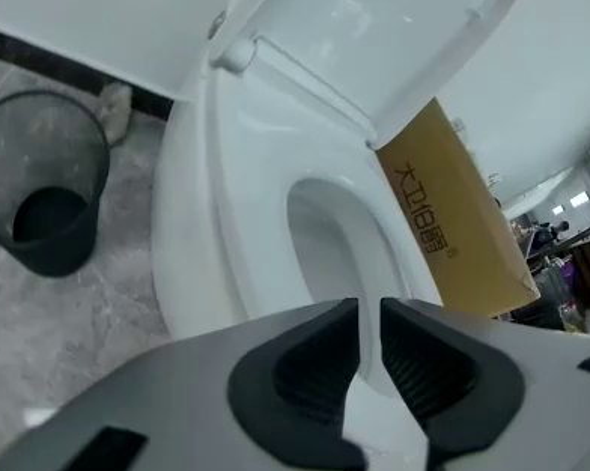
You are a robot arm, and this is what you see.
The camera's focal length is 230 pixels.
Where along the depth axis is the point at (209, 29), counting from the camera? Looks like 26.5 cm.
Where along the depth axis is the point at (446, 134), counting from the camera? Looks like 59.1 cm.
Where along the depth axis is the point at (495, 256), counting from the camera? Looks like 48.3 cm.
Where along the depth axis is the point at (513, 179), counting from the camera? Looks like 177.5 cm.
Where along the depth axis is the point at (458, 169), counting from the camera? Looks like 56.4 cm.
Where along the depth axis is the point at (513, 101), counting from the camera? Looks like 65.0 cm.
